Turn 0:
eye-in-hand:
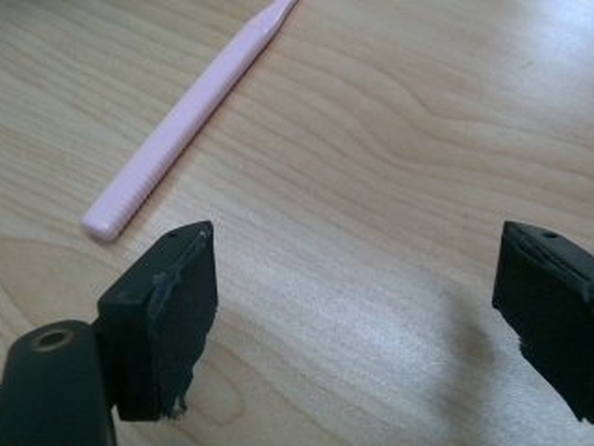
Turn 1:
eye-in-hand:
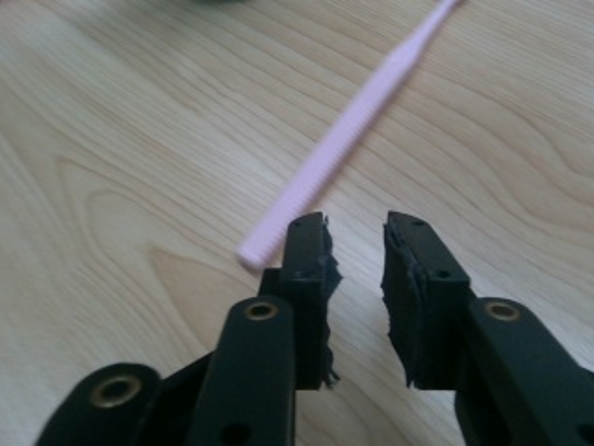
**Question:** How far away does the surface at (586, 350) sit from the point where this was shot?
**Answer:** Around 11.7 centimeters.

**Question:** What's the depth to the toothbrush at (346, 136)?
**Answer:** 16.5 centimeters.

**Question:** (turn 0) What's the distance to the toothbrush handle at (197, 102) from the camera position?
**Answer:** It's roughly 15.2 centimeters from the lens.

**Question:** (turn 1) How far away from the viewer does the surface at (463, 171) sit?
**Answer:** 15.0 centimeters, roughly.

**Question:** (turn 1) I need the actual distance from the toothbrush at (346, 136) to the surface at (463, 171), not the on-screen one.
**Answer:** Just about 4.8 centimeters.

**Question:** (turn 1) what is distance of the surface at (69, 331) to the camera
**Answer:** Maybe 14.9 centimeters.

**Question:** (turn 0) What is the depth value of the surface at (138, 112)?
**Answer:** The surface at (138, 112) sits about 15.9 centimeters away.

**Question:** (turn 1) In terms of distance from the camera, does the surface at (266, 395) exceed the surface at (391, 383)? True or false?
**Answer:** false

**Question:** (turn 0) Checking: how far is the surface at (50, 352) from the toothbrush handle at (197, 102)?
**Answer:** Somewhere around 11.1 centimeters.

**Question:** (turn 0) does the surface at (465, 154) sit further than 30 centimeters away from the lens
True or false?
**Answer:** false

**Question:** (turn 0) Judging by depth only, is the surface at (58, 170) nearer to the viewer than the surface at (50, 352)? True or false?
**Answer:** false

